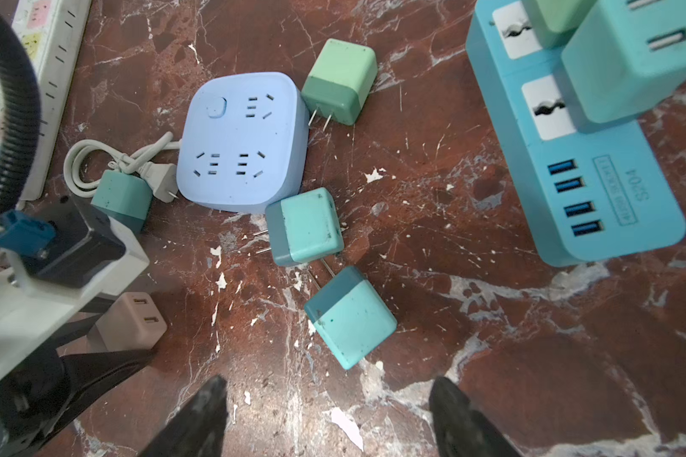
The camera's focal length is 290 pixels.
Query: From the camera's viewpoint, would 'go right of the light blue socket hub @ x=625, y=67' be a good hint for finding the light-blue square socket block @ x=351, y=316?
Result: no
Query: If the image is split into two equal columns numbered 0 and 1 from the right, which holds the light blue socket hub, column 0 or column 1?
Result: column 0
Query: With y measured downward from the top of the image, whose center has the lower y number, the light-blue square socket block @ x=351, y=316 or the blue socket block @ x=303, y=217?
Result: the blue socket block
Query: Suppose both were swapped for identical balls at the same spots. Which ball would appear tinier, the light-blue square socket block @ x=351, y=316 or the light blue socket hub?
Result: the light-blue square socket block
